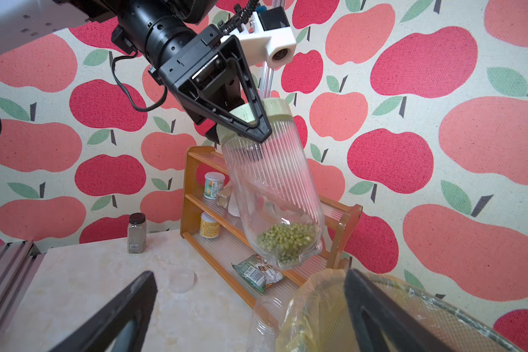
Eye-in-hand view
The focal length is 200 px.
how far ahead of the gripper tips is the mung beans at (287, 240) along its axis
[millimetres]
Approx. 63 mm.

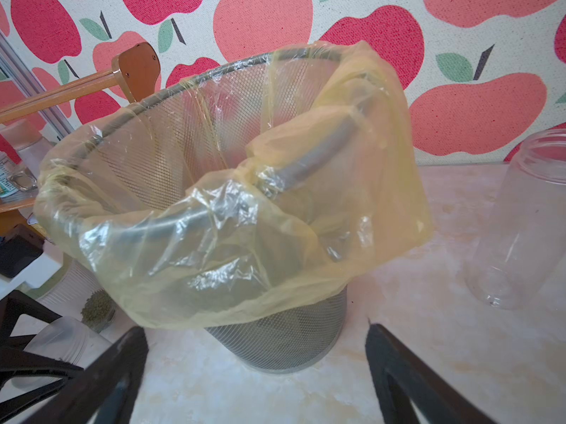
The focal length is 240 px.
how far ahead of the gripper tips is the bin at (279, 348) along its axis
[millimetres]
Approx. 89 mm.

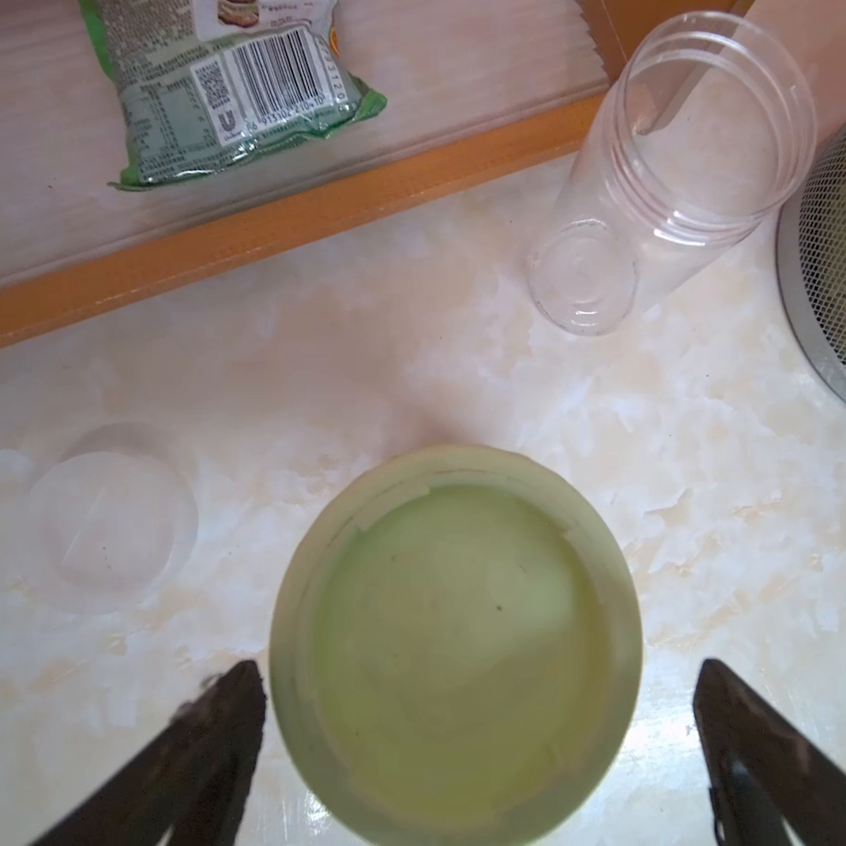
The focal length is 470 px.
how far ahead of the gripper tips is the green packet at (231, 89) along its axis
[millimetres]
Approx. 177 mm.

